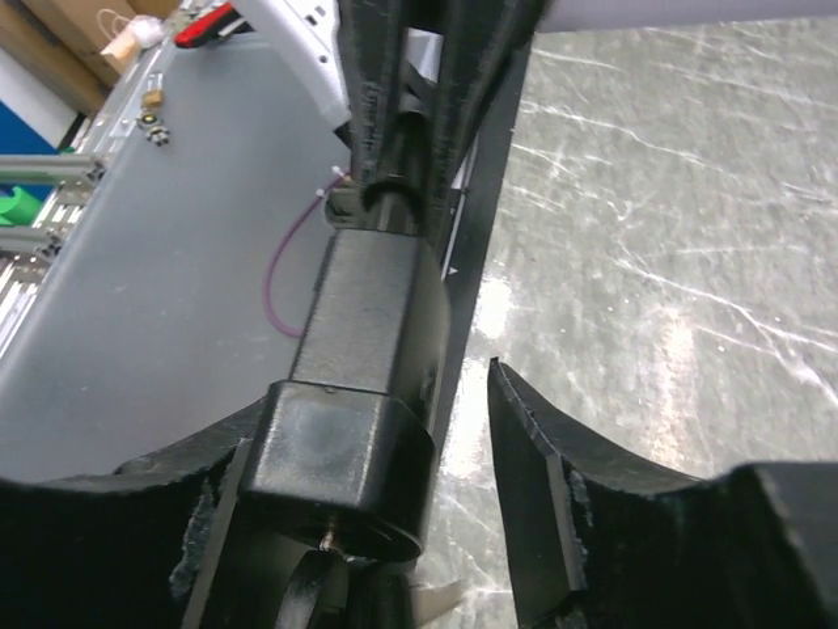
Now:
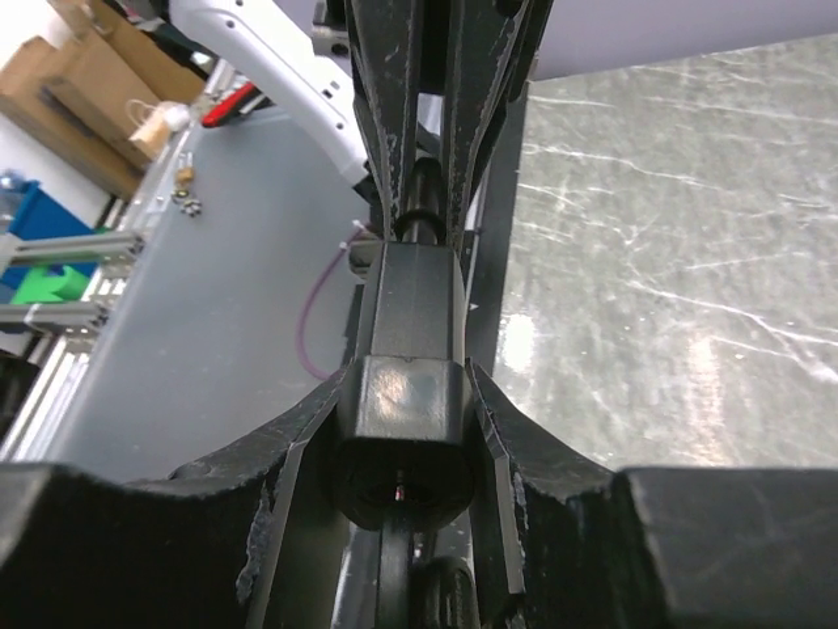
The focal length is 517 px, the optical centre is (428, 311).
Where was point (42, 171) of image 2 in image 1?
[2, 78]
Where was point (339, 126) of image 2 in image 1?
[323, 59]
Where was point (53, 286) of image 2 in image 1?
[2, 207]
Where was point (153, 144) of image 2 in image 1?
[125, 61]
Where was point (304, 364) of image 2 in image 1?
[269, 317]
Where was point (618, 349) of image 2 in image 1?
[599, 330]
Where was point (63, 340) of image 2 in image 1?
[10, 267]
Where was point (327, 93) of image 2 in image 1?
[312, 20]
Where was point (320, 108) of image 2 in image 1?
[302, 37]
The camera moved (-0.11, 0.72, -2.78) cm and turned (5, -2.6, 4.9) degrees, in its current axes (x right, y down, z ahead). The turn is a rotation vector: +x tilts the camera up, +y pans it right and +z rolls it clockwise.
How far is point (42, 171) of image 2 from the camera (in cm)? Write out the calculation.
Match in image 1: (2, 78)
Lens distortion: small
With the camera's turn undone = (2, 78) rotated by (-5, 2.6, -4.9) degrees = (37, 171)
Disparity in x = 37 - 42 = -5 px, too small to triangulate
Depth by eye ≈ 203.9 cm
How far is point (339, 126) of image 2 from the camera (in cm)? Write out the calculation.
Match in image 1: (323, 59)
Lens distortion: small
With the camera's turn undone = (323, 59) rotated by (-5, 2.6, -4.9) degrees = (332, 123)
Disparity in x = 332 - 339 = -7 px, too small to triangulate
Depth by eye ≈ 43.6 cm
